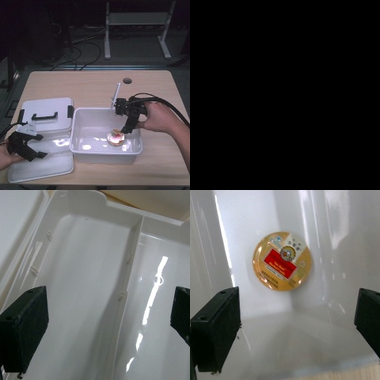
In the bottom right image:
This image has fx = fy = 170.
the tin located at x=283, y=261 z distance from camera - 20.0 centimetres
the tin located at x=283, y=261 width - 6.9 centimetres
